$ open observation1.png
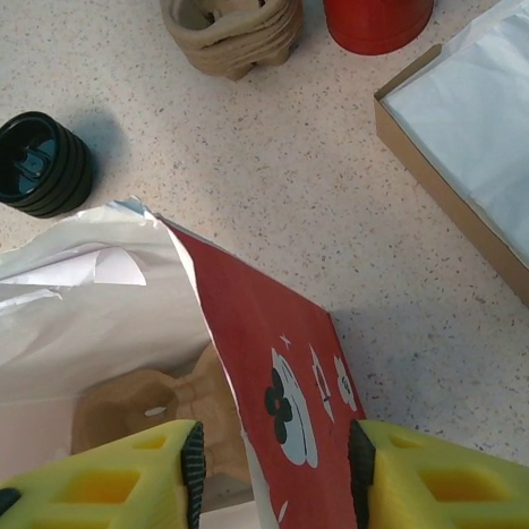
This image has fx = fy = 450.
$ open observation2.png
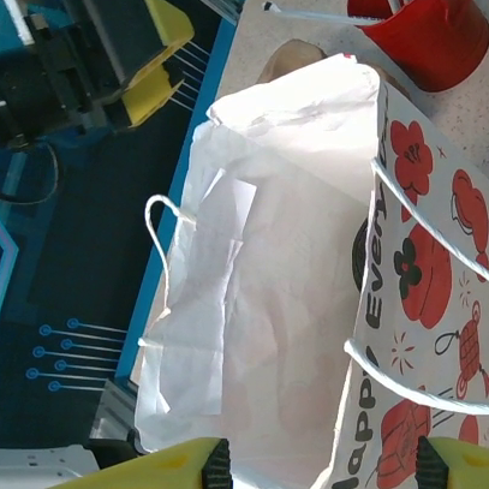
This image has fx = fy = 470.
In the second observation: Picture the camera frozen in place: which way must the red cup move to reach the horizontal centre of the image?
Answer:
Left.
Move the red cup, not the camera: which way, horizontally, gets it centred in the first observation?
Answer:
Left.
